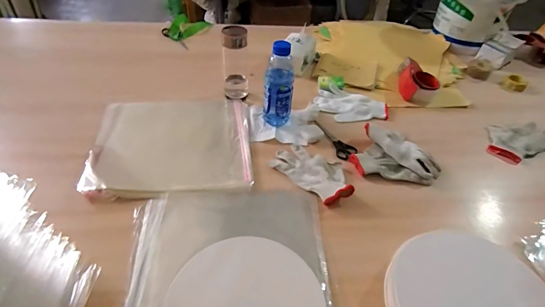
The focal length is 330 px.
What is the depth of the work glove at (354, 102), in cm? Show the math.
Edges: (317, 95), (386, 119)
Actual size across the view ~ 19.9 cm
Size in the image = sqrt((386 - 317)**2 + (119 - 95)**2) = 73 px
Distance = focal length * actual size / size in the image = 330 * 19.9 / 73 = 90.0 cm
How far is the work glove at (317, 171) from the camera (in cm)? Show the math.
Edges: (280, 150), (347, 197)
Actual size across the view ~ 17.6 cm
Size in the image = sqrt((347 - 280)**2 + (197 - 150)**2) = 82 px
Distance = focal length * actual size / size in the image = 330 * 17.6 / 82 = 70.8 cm
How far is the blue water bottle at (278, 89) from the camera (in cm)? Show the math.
Edges: (280, 40), (277, 127)
Actual size across the view ~ 20.4 cm
Size in the image = sqrt((280 - 277)**2 + (127 - 40)**2) = 87 px
Distance = focal length * actual size / size in the image = 330 * 20.4 / 87 = 77.4 cm
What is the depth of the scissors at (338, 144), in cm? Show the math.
Edges: (313, 121), (357, 152)
Actual size across the view ~ 13.2 cm
Size in the image = sqrt((357 - 313)**2 + (152 - 121)**2) = 54 px
Distance = focal length * actual size / size in the image = 330 * 13.2 / 54 = 80.7 cm
